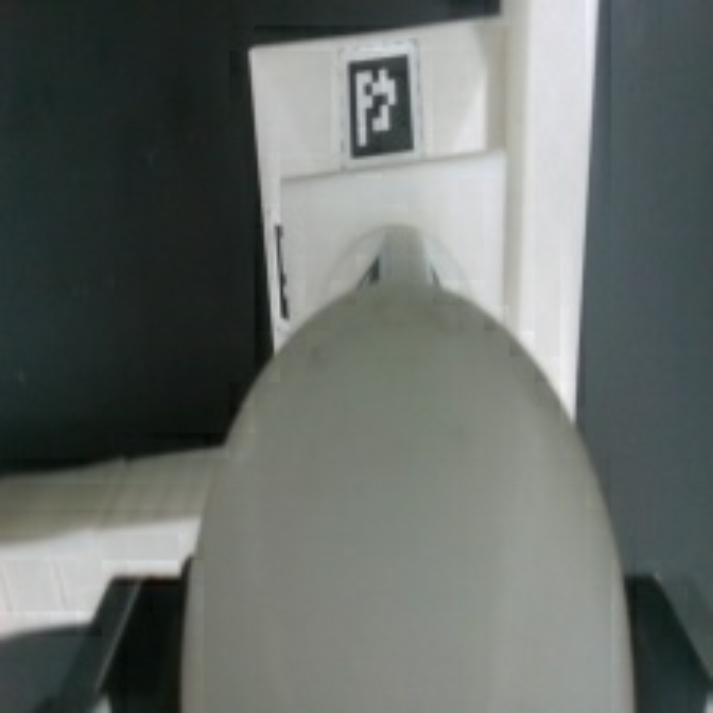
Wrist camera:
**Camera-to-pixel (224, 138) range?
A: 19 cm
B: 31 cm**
A

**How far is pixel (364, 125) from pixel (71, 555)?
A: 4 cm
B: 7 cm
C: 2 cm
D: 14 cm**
D

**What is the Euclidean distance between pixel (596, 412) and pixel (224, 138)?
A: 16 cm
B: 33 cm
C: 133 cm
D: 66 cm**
A

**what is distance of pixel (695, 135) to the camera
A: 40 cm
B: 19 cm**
B

